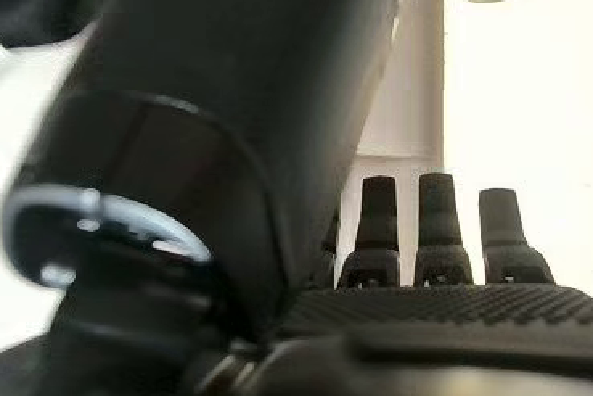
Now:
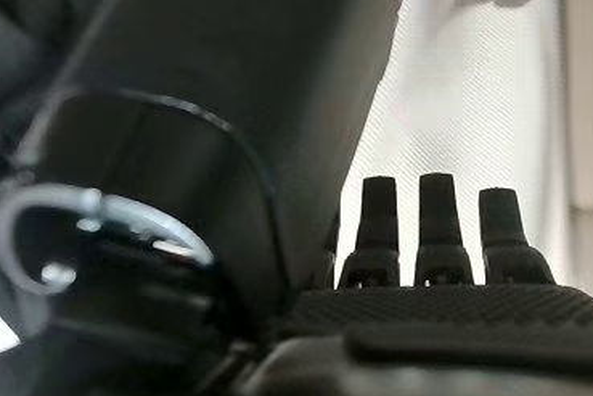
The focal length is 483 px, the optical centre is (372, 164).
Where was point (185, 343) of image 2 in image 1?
on the gripper
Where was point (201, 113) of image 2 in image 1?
on the gripper
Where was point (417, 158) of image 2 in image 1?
hidden
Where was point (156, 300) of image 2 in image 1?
on the gripper
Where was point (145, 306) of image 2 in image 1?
on the gripper
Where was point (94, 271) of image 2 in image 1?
on the gripper
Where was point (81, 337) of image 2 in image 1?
on the gripper
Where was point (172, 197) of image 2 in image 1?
on the gripper
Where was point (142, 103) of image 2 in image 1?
on the gripper
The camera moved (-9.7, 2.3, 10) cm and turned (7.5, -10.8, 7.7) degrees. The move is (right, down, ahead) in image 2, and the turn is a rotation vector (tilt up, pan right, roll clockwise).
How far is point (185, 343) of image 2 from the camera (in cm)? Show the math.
Match in image 1: it moves with the camera, so can't triangulate
Depth ≈ 5.2 cm
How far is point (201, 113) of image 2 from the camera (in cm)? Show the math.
Match in image 1: it moves with the camera, so can't triangulate
Depth ≈ 5.5 cm
